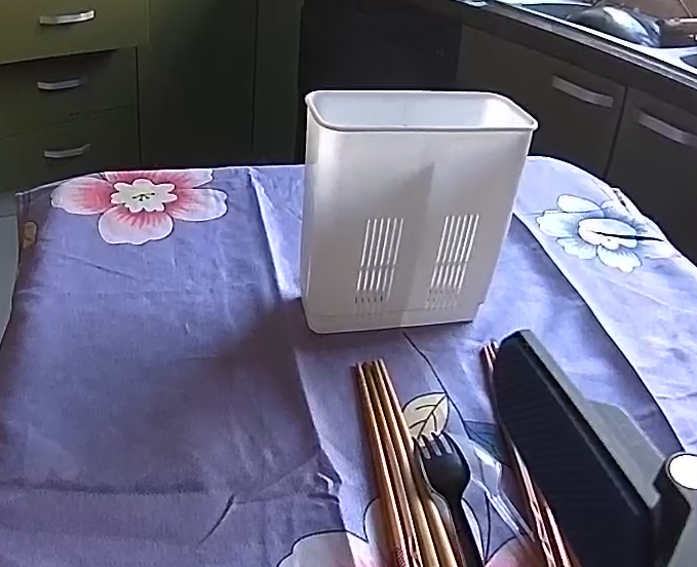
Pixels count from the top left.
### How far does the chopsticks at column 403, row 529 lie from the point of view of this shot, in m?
Approximately 0.322 meters.

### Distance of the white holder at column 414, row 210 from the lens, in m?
Approximately 0.398 meters.

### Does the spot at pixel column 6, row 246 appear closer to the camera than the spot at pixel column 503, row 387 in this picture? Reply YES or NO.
NO.

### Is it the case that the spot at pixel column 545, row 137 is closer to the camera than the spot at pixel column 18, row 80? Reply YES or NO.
YES.

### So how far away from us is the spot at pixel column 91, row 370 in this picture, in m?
Approximately 0.388 meters.

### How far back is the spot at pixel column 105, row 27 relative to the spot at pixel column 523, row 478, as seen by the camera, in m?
Approximately 1.147 meters.

